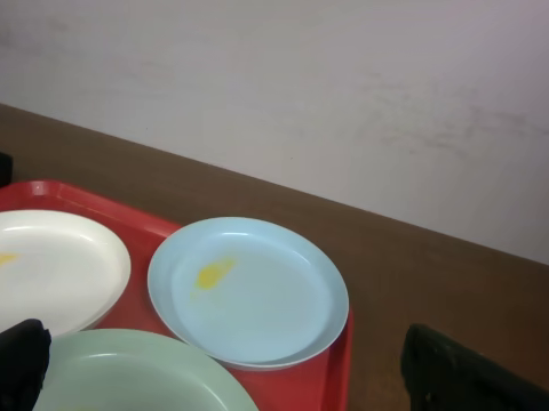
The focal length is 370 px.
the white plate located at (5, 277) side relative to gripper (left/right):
left
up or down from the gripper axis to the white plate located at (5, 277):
down
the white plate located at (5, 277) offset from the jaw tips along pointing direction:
19.8 cm
